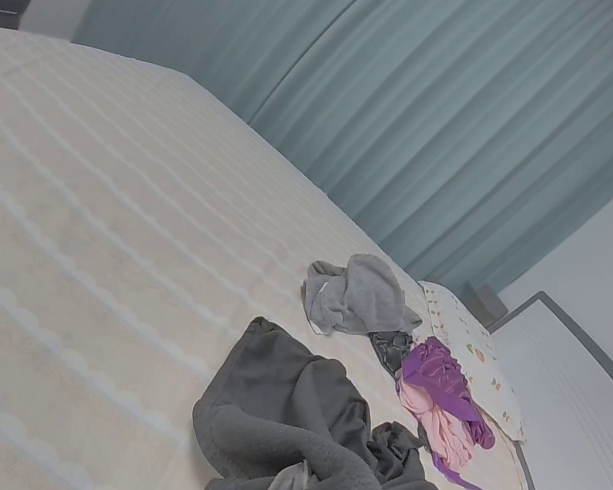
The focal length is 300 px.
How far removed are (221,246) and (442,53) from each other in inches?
60.93

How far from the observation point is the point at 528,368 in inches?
37.98

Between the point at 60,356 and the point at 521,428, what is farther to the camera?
the point at 521,428

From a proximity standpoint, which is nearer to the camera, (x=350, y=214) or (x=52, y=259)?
(x=52, y=259)

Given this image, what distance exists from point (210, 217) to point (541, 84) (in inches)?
68.96

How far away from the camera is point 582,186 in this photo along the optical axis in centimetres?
133.7

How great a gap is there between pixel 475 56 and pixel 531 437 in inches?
67.07

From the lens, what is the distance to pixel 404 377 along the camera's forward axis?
521mm

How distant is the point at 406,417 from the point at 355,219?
51.49 inches

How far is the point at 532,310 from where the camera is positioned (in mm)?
1205

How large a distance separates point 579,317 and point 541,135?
95.8cm

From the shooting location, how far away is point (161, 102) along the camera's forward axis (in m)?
0.821

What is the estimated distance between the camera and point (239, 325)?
1.218 feet

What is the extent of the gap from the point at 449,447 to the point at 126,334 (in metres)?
0.536

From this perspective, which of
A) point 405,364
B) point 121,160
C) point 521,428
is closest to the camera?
point 121,160

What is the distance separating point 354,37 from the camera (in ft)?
4.756

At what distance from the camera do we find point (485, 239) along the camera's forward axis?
1.555 metres

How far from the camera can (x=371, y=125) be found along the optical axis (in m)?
1.550

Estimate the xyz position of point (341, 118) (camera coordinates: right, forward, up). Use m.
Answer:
(0.173, 1.574, 0.666)

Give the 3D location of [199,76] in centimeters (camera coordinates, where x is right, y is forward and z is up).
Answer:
(-61.5, 167.7, 100.1)

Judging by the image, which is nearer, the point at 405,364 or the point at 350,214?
the point at 405,364

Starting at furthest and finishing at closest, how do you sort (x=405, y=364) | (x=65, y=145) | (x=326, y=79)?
1. (x=326, y=79)
2. (x=405, y=364)
3. (x=65, y=145)

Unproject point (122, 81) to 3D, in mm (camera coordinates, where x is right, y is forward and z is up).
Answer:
(-502, 751, 475)
